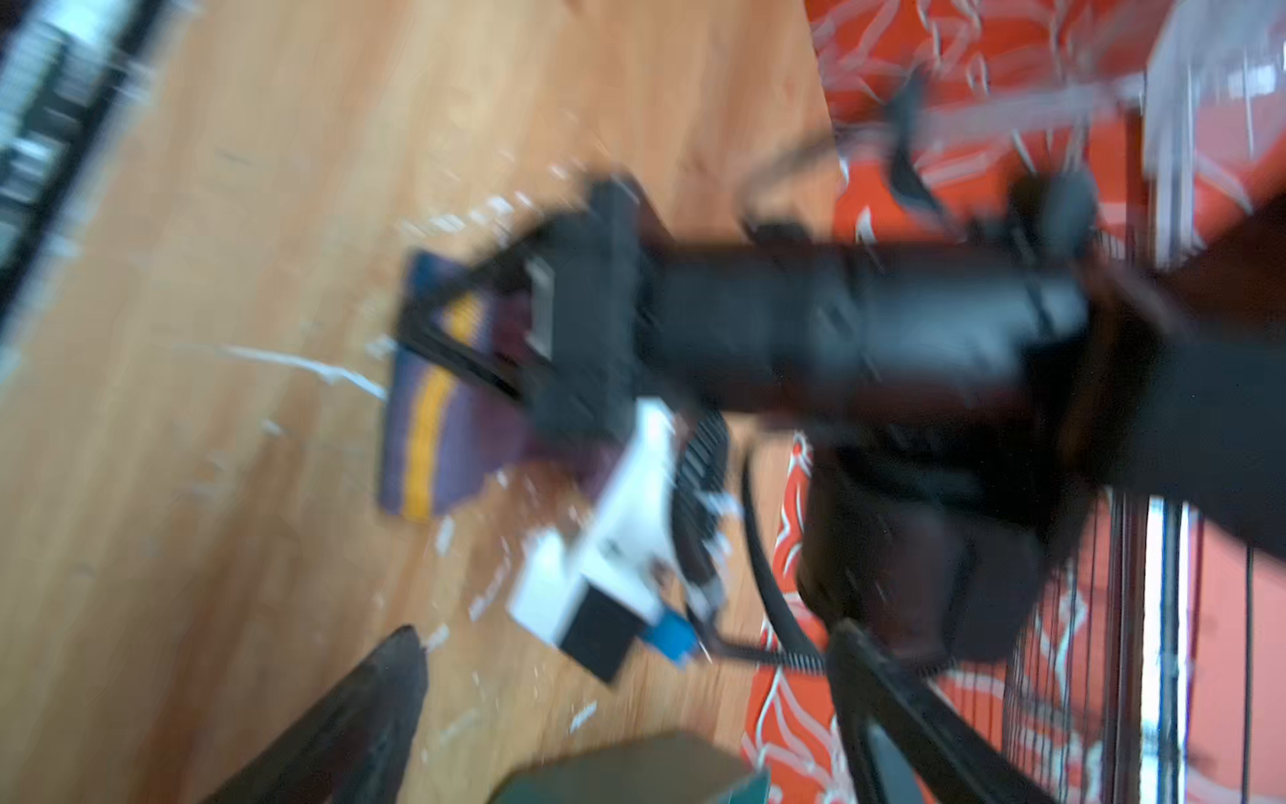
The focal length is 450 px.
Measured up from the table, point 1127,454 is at 21.6 centimeters.
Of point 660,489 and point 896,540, point 896,540 is higher.
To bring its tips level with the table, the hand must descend 13.3 centimeters.
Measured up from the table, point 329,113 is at 0.0 centimeters.
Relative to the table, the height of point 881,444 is 16.8 centimeters.
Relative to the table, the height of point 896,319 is 17.2 centimeters.
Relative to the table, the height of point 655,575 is 10.9 centimeters.
